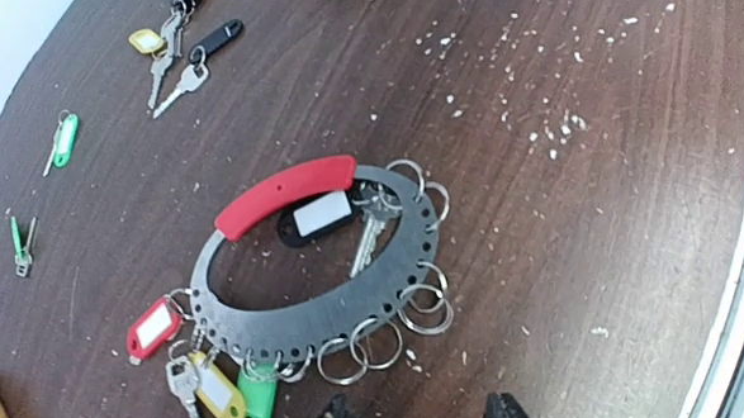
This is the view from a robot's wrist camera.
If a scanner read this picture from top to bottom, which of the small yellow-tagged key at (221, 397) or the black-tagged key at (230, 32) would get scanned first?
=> The black-tagged key.
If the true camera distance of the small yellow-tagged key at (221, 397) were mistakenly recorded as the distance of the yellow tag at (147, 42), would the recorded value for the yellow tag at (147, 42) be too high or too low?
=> Too low.
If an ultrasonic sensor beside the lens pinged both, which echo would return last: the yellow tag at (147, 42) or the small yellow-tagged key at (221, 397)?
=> The yellow tag.
